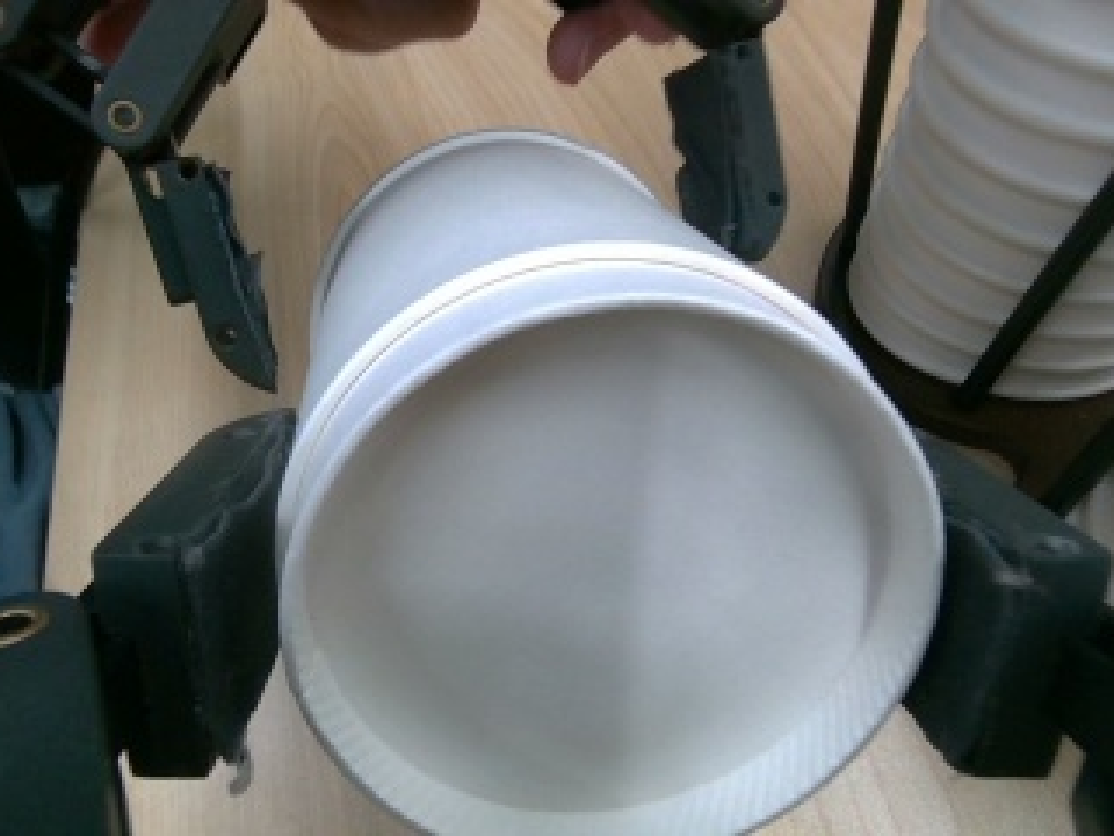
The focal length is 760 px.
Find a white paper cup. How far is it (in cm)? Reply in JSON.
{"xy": [614, 538], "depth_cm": 7.1}
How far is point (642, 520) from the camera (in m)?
0.070
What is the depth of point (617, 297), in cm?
6.1
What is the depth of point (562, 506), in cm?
6.9
